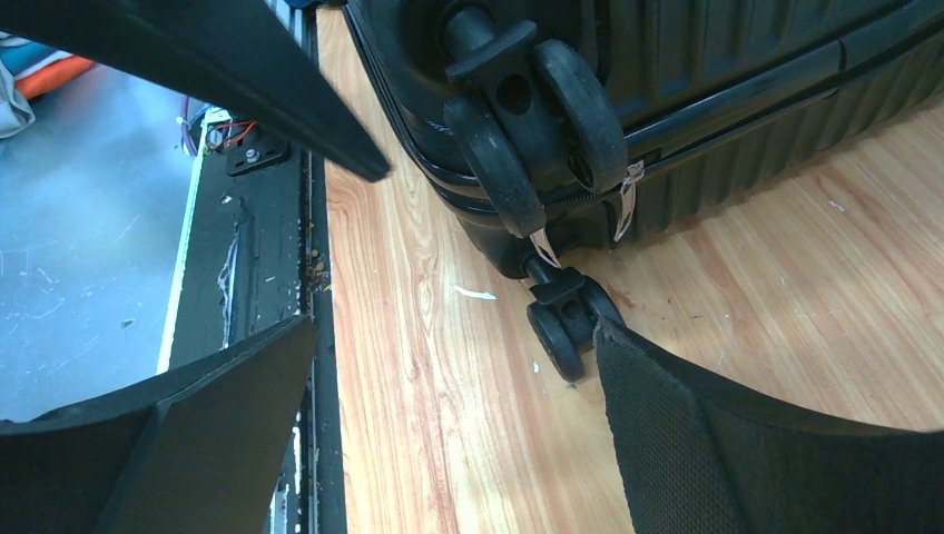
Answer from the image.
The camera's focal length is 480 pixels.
Which way — left or right — should the gripper slide to line up with the wheel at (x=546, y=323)?
Answer: right
From where the camera sits, is the luggage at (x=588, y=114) farther or closer than the wheel?
Answer: closer
What direction should the gripper shift laterally to get closer to the luggage?
Answer: right
